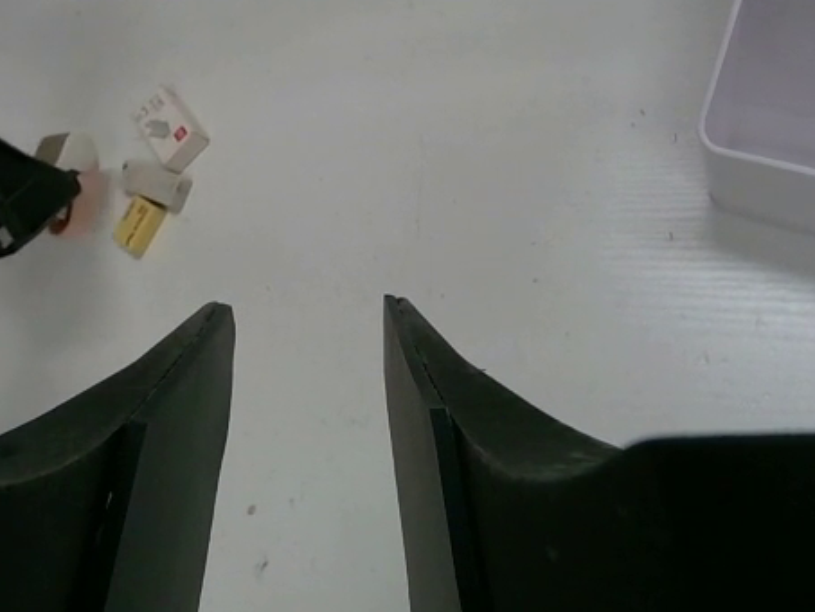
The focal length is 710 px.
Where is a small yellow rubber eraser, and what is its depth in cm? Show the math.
Location: (139, 225)
Endpoints: (125, 248), (152, 202)
Span in pixels = sqrt((152 - 125)^2 + (248 - 202)^2) = 53 px
Real span ≈ 3.4 cm
Depth = focal length * real span / span in pixels = 710 * 3.4 / 53 = 45.5 cm
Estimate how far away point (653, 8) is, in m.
0.332
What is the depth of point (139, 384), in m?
0.097
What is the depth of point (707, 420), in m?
0.277
